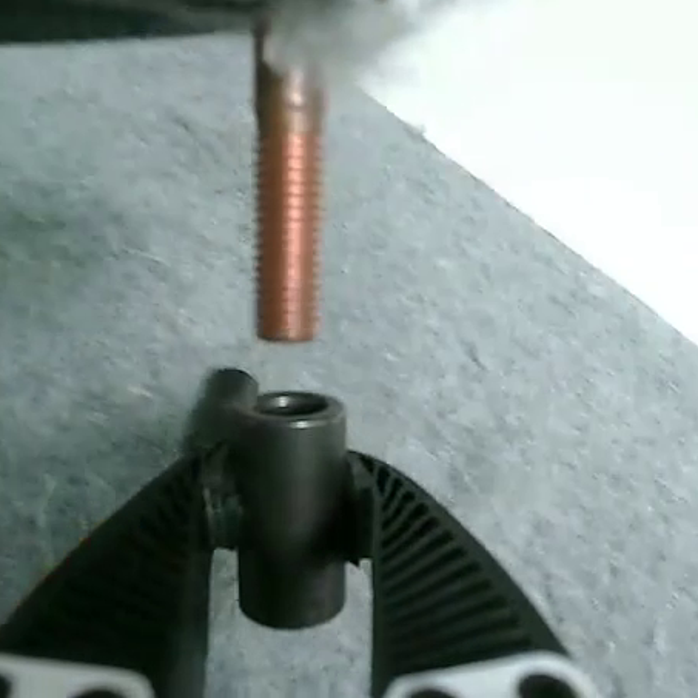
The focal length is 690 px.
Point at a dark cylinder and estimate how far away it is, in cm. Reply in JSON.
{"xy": [290, 442], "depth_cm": 10.5}
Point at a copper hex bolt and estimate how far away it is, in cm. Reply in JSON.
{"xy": [287, 97], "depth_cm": 9.6}
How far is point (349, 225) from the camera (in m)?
0.357
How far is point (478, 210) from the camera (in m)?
0.427
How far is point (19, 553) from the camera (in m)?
0.182
